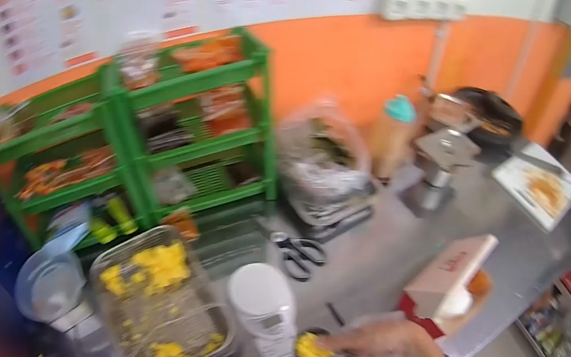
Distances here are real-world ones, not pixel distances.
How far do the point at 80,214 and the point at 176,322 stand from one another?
1.096 feet

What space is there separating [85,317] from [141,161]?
34.6cm

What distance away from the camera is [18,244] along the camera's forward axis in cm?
54.7

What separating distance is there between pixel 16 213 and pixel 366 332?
0.675 meters

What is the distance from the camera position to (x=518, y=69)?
4.041ft

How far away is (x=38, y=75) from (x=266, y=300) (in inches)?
25.44

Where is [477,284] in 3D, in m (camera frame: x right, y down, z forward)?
(0.393, 0.221, 0.602)

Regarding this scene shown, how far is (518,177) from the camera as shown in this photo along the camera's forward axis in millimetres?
868

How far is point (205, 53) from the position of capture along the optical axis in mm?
642

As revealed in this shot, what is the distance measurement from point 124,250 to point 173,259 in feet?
0.358

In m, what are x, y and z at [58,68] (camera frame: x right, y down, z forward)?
(-0.471, -0.225, 0.564)

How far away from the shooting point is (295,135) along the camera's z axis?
80.4 centimetres

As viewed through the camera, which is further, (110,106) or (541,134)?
(541,134)

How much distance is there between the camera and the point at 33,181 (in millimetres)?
594

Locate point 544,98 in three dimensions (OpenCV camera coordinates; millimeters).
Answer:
(1432, -453, 1465)

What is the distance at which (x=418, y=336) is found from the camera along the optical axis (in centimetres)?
36.0

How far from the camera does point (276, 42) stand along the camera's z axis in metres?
0.798

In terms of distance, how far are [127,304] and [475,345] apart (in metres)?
0.713

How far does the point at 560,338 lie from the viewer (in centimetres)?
109.7
